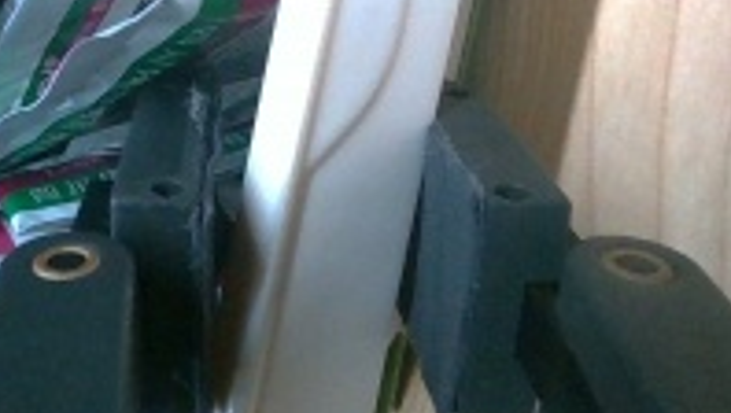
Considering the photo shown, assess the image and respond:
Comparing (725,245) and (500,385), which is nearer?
(500,385)

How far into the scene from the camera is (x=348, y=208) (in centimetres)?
8.7

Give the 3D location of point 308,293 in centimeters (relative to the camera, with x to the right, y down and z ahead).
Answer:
(-0.6, 0.9, 8.6)

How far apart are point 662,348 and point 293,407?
39 mm

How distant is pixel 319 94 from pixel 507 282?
0.084 feet

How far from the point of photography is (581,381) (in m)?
0.07

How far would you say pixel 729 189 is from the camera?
0.358 ft

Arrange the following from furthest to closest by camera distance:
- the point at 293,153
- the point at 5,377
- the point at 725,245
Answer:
the point at 725,245 > the point at 293,153 > the point at 5,377

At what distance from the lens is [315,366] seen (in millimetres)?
89

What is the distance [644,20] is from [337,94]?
5.7cm

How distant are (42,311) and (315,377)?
1.35 inches

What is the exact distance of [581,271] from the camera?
0.247 feet

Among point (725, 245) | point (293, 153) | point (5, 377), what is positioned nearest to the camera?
point (5, 377)

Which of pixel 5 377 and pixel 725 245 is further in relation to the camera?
pixel 725 245

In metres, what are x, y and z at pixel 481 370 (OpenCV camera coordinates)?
(0.011, 0.015, 0.082)

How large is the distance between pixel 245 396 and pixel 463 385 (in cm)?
2.2

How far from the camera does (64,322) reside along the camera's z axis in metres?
0.06

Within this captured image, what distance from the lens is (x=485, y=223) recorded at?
0.08 meters

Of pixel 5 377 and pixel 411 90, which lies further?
pixel 411 90

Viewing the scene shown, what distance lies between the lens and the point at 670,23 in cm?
11.6

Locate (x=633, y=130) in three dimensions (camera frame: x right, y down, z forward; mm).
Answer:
(37, -11, 119)

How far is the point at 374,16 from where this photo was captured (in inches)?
3.30

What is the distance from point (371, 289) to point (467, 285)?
0.01 m
